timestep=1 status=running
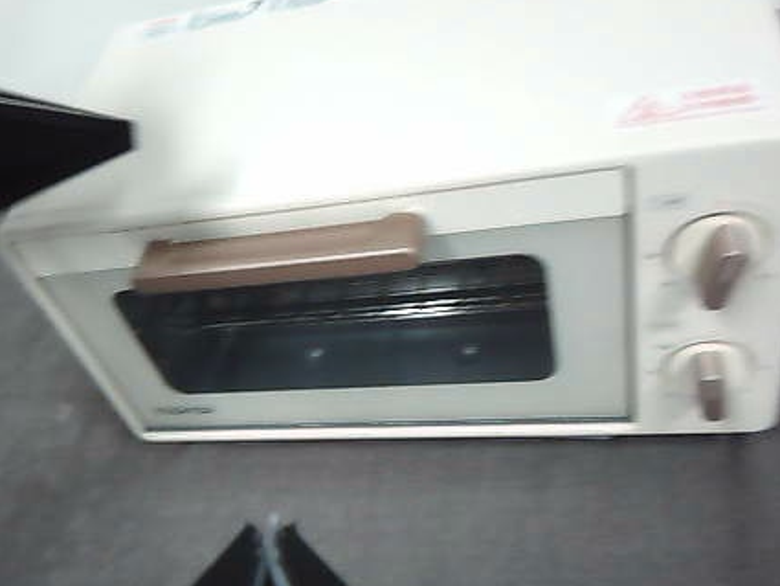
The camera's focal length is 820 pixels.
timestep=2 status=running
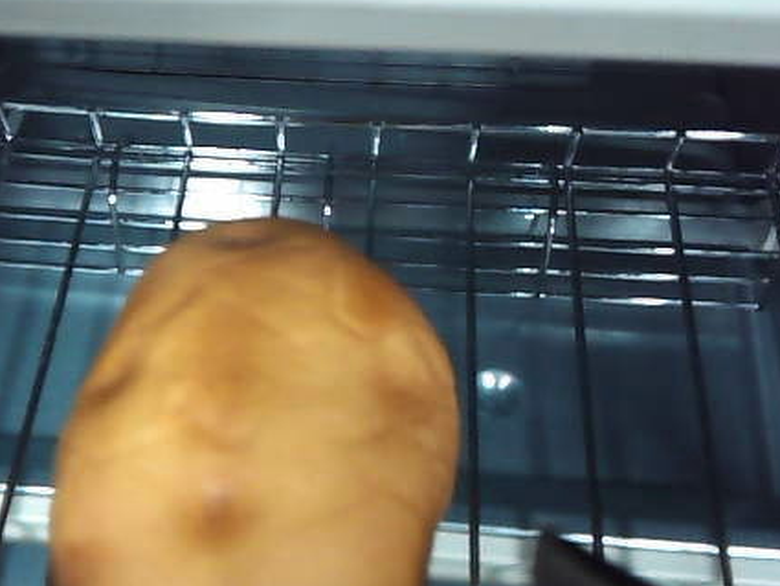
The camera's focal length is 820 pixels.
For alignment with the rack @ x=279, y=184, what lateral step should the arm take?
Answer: 0.002 m right
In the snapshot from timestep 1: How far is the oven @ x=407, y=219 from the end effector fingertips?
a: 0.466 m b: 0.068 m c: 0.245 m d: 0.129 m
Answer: c
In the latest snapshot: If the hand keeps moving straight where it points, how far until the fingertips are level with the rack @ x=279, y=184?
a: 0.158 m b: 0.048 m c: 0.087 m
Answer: a
